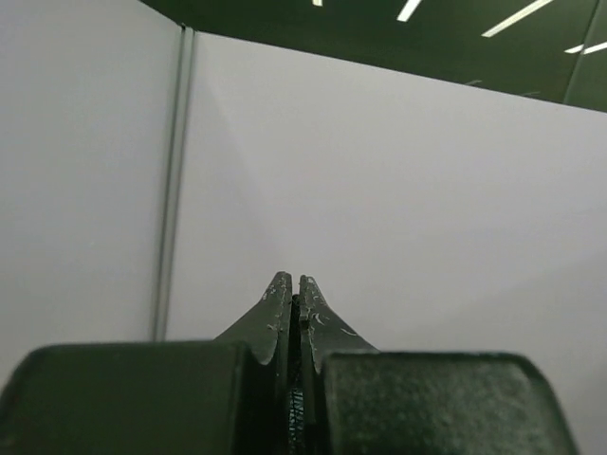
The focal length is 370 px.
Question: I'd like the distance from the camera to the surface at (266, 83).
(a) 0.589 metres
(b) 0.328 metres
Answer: a

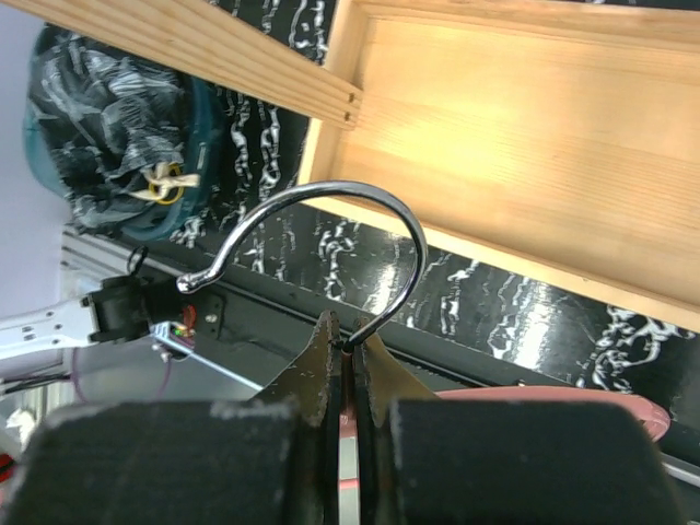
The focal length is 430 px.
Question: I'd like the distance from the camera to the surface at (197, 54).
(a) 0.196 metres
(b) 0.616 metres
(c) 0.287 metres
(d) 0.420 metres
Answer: c

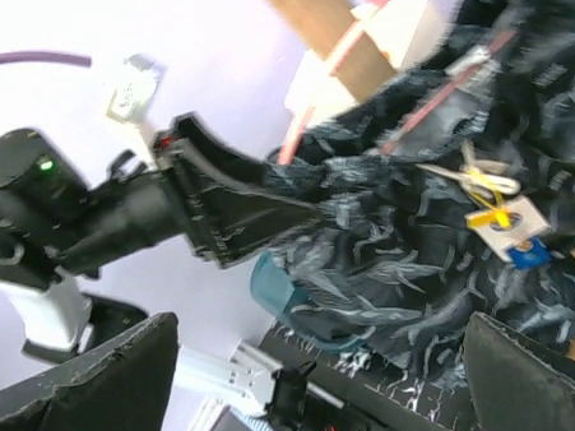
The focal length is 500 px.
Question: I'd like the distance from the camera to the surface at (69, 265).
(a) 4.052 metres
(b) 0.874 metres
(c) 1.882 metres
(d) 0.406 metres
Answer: d

